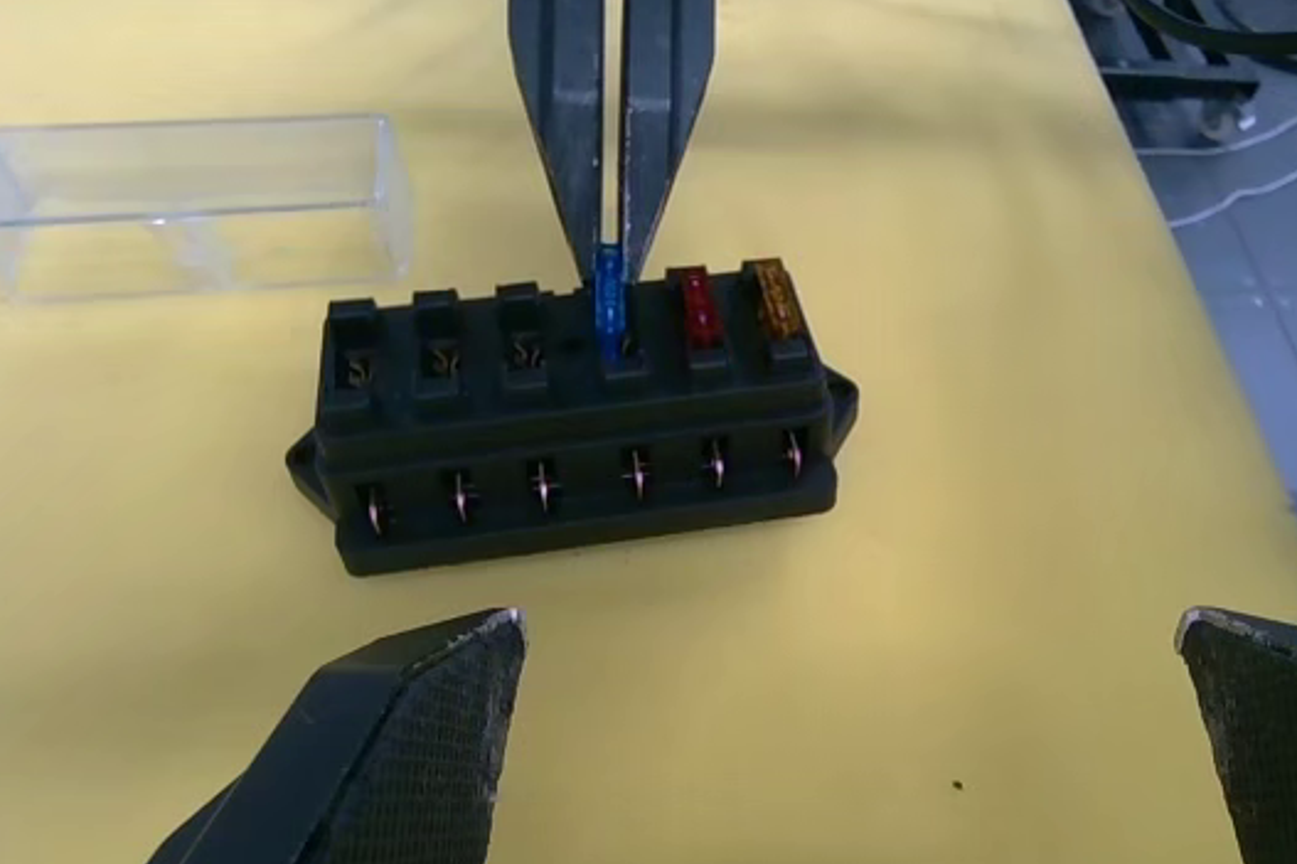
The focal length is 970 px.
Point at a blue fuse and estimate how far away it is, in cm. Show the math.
Pixel: (606, 264)
Edge pixels: (609, 244), (609, 358)
Apparent size = 358 - 244 = 114 px
Physical size ~ 2.0 cm
Distance from the camera = focal length * physical size / apparent size = 970 * 2.0 / 114 = 17.0 cm
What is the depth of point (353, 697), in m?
0.071
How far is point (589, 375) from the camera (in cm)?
18.0
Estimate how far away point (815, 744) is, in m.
0.175
